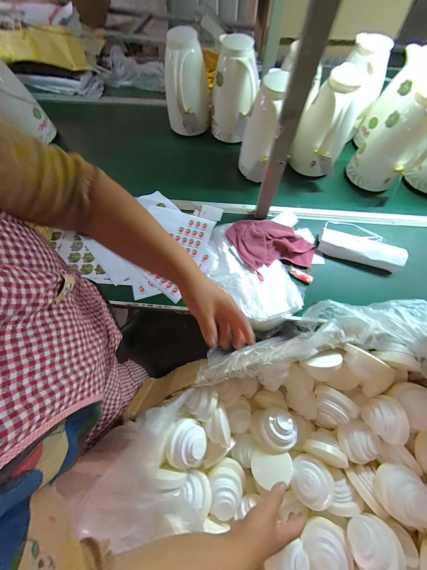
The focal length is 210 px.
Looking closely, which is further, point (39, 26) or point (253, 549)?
point (39, 26)

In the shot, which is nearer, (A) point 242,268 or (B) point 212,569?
(B) point 212,569

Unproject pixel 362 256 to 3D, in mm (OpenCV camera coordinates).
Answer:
(428, -81, 599)

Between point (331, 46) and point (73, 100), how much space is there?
111.2 centimetres

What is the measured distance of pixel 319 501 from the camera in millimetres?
414

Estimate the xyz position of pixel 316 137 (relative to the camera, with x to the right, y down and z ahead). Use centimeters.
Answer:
(37.3, -53.4, 75.5)

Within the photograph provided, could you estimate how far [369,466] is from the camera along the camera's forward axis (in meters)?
0.453

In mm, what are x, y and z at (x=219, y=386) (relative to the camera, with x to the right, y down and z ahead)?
(14, 247, 507)

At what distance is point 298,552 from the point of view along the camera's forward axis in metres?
0.381

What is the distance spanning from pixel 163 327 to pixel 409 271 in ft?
3.579

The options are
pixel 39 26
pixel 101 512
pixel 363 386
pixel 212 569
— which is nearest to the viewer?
pixel 212 569

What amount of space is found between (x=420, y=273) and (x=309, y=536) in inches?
27.82

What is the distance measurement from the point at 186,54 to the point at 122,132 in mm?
417

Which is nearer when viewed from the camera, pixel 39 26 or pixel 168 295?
pixel 168 295

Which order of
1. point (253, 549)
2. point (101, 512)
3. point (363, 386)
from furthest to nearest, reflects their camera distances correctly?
point (363, 386), point (101, 512), point (253, 549)

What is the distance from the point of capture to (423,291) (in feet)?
1.996

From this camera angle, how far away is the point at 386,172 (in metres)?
0.673

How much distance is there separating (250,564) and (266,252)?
0.587 metres

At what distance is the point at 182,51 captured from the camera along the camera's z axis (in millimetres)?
606

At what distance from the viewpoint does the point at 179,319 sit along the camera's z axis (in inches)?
47.68

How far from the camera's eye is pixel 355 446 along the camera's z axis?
0.442 metres

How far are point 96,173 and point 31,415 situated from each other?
11.89 inches

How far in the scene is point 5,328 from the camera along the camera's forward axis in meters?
0.203
